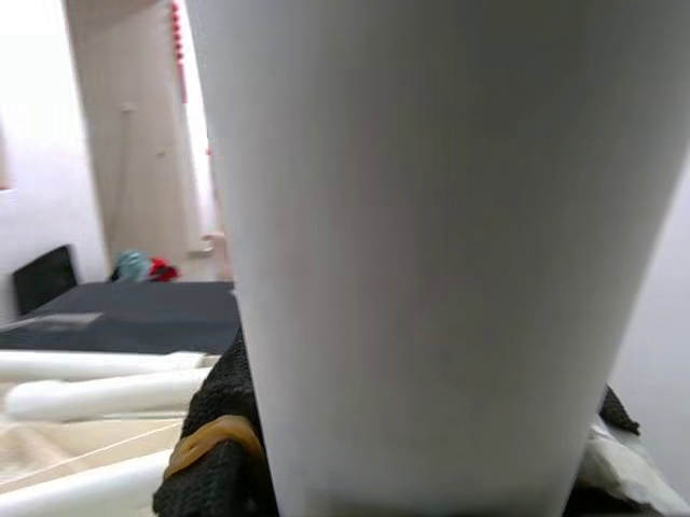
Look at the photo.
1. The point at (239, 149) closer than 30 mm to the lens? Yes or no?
no
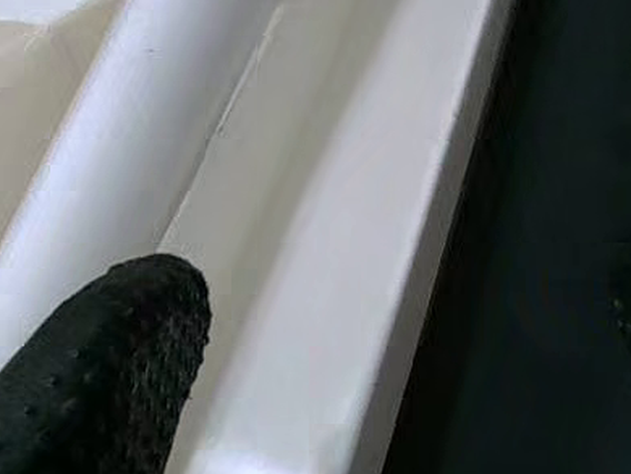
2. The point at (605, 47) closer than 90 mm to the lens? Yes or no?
no
